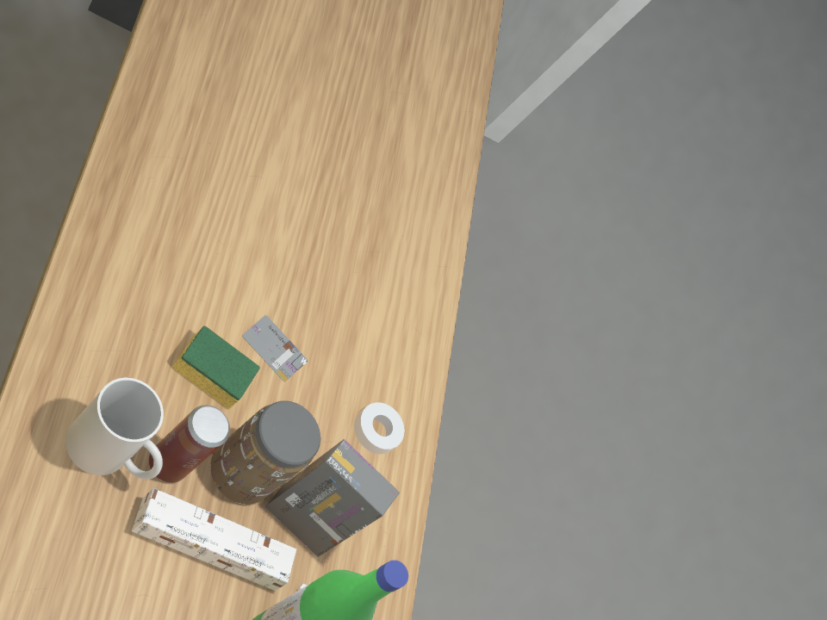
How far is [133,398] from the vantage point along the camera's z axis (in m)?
1.594

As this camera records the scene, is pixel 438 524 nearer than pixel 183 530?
No

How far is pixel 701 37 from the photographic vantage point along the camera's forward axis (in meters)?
4.072

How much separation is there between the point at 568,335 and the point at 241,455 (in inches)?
67.33

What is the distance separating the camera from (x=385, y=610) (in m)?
1.735

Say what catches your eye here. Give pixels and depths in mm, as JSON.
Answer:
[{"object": "sponge", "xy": [216, 367], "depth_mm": 1719}]

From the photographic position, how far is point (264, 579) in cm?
164.4

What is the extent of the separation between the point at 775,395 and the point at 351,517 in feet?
7.079

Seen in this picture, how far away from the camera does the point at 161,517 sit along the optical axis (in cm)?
158.8

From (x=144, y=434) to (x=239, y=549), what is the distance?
0.182 meters

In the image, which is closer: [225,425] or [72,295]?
[225,425]

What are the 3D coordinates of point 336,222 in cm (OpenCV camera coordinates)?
(-11.4, -12.9, 197.8)

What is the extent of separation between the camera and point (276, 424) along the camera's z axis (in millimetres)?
1599

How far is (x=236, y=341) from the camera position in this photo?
1797mm

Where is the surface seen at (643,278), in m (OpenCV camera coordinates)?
(0.593, -0.081, 3.454)

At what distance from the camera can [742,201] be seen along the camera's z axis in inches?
150.32

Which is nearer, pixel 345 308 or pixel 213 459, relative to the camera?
pixel 213 459

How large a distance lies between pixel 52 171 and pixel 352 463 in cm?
133.2
